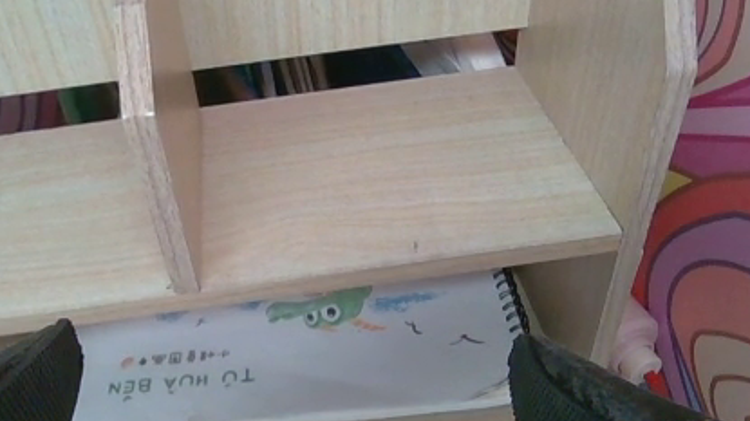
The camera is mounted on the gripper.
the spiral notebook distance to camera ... 40.7 cm.
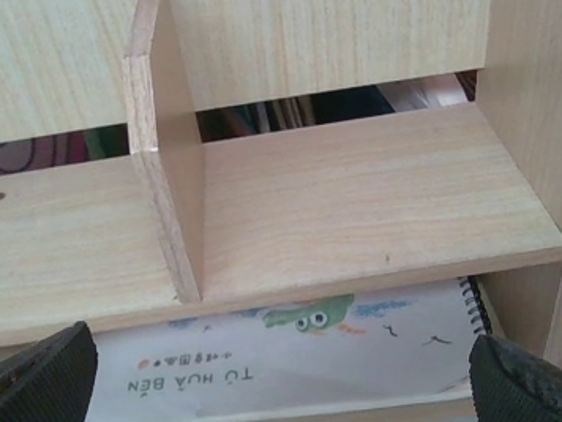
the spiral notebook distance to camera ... 41.0 cm.
